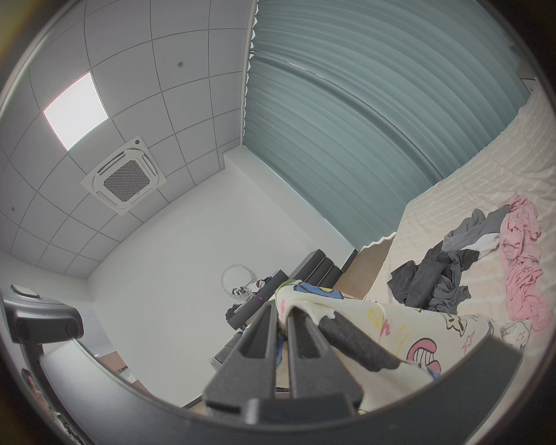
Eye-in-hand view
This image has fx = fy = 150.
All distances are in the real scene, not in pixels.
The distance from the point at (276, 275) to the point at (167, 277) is 1.73 meters.
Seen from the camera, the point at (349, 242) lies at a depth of 2.32 meters.
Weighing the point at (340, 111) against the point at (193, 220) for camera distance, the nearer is the point at (340, 111).
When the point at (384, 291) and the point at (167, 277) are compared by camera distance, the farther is the point at (167, 277).
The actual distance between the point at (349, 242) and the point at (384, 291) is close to 1.84 meters.
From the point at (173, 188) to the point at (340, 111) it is 2.68 meters.
